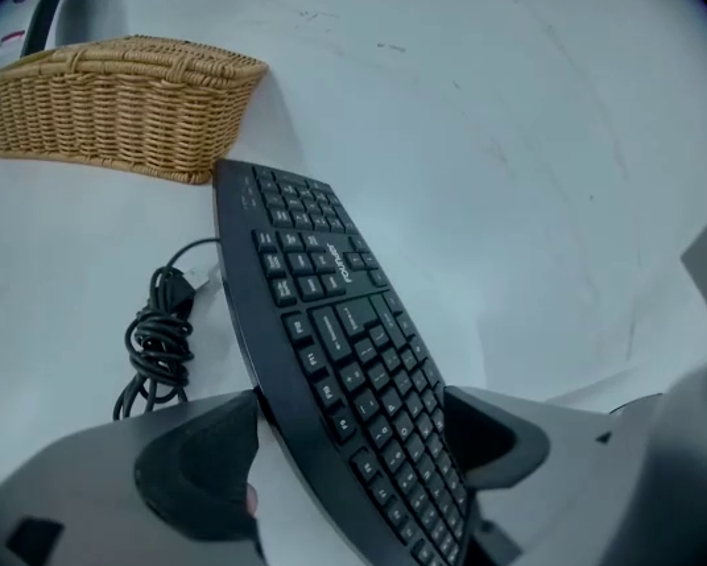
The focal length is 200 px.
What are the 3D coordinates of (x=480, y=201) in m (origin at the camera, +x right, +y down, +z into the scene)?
(0.149, -0.097, 0.201)

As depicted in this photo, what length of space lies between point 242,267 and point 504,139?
0.257 metres

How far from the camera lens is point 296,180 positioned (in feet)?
0.479

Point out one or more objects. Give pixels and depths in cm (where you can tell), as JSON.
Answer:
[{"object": "coiled black cable", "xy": [158, 341]}, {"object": "keyboard", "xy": [343, 347], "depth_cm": 11.0}]

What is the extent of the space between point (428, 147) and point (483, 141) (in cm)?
5.8

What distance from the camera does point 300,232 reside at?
0.127m

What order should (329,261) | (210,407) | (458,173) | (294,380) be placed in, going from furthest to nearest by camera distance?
(458,173), (329,261), (294,380), (210,407)

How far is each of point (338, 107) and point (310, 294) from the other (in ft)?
0.655

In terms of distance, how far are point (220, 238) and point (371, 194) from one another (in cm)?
18.6

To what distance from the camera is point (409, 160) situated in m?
0.193

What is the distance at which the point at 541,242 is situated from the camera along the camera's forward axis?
20.7 cm

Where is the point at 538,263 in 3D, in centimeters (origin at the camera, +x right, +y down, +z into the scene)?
(27.2, -3.1, 22.9)

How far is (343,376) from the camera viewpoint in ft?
0.356

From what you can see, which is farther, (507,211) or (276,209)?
(507,211)

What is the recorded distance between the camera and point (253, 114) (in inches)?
7.49

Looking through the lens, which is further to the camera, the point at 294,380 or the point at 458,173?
the point at 458,173

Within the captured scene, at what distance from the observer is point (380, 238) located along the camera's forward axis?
0.883 feet

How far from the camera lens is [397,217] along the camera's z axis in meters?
0.246
